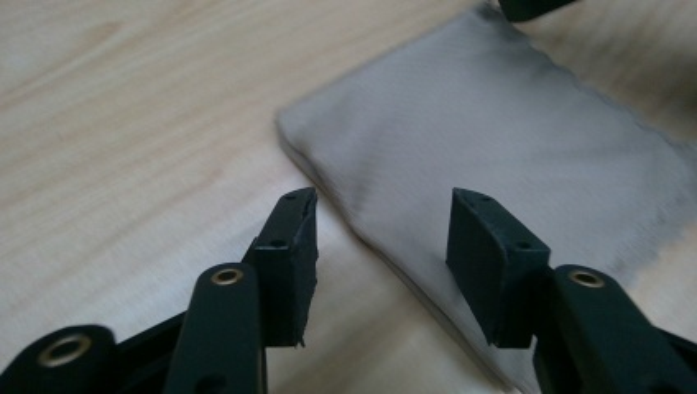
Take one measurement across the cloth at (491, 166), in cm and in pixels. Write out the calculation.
True size ≈ 12.3 cm
Edge pixels: (374, 61), (613, 277)
Size in pixels = sqrt((613 - 374)^2 + (277 - 61)^2) = 322 px
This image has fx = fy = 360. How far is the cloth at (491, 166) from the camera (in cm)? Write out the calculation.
Depth = focal length * true size / size in pixels = 360 * 12.3 / 322 = 13.8 cm
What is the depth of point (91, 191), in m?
0.123
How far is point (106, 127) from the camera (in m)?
0.135
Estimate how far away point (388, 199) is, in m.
0.126
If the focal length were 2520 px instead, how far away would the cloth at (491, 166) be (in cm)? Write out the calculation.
Depth = focal length * true size / size in pixels = 2520 * 12.3 / 322 = 96.3 cm
